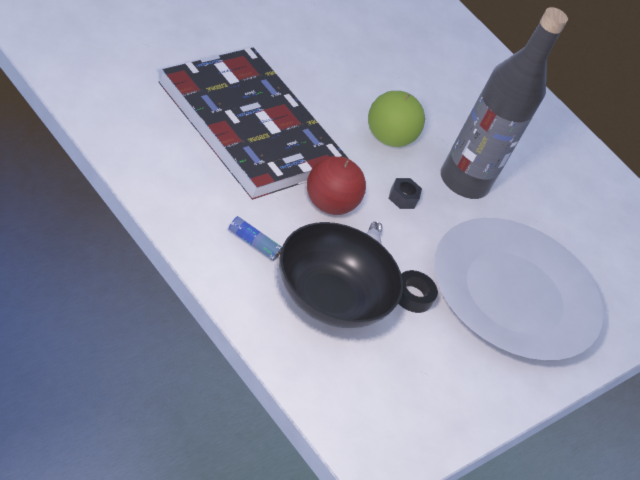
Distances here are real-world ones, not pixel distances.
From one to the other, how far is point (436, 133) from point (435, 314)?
0.348 m

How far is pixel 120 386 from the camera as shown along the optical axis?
2.618 meters

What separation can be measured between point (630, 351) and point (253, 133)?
22.60 inches

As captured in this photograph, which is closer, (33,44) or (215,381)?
(33,44)

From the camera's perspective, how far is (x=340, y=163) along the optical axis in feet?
5.650

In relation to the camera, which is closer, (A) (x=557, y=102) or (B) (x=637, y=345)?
(B) (x=637, y=345)

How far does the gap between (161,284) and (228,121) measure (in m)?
1.094

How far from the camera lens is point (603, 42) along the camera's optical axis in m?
3.979

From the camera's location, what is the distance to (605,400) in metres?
3.002

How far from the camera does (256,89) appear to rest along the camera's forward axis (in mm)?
1841

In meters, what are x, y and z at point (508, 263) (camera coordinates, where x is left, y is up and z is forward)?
(-0.253, -0.031, 1.796)

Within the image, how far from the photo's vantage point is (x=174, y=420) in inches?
102.54

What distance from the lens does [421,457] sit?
153.7 centimetres

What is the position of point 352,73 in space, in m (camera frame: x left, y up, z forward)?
(-0.048, 0.245, 1.971)

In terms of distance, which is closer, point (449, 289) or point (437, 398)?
point (437, 398)

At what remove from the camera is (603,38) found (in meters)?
3.994

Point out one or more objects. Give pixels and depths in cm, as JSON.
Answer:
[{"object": "bowl", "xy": [340, 275], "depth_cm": 168.4}, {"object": "nut", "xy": [400, 194], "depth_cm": 179.6}]

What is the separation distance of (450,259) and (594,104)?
6.973ft
